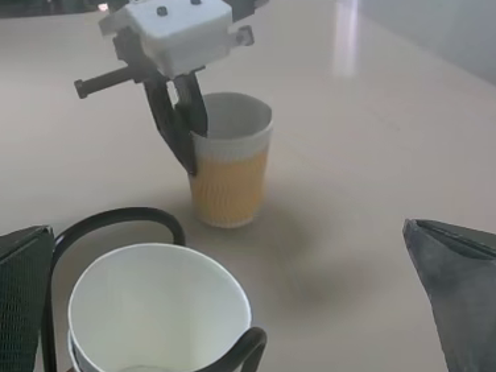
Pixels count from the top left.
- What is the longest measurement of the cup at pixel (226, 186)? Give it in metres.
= 0.103
